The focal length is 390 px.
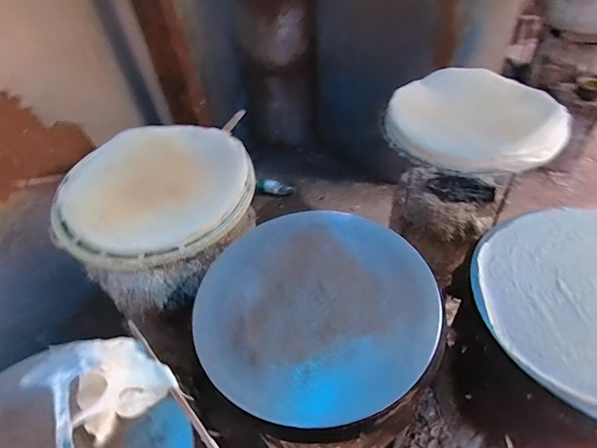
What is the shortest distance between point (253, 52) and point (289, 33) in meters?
0.227

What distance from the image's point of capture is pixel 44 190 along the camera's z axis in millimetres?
929

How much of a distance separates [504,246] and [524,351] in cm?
19.0

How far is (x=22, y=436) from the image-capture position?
50.3cm

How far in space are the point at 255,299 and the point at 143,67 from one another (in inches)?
46.27

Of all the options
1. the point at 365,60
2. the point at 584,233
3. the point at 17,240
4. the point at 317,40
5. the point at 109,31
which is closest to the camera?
the point at 584,233

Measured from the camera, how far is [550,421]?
54.1 cm

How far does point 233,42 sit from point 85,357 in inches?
75.17

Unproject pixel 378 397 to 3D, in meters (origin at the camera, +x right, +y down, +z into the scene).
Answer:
(0.104, 0.224, 0.509)

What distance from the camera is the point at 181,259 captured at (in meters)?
0.731

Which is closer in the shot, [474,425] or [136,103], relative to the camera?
[474,425]

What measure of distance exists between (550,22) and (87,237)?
2185 mm

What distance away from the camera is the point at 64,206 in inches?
31.90

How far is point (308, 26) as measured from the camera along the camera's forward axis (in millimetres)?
1944

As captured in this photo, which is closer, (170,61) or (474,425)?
(474,425)

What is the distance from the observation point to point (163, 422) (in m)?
0.495

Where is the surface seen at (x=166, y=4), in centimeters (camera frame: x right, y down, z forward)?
(-42.0, -69.8, 125.0)

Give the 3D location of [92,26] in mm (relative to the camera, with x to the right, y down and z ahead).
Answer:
(-649, -620, 1237)

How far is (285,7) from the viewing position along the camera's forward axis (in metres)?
1.820

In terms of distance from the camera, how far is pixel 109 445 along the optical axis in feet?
1.587

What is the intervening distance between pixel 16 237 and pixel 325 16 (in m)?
1.602

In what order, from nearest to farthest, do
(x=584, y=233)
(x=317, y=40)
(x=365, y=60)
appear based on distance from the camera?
(x=584, y=233), (x=365, y=60), (x=317, y=40)

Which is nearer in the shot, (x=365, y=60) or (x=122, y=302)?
(x=122, y=302)
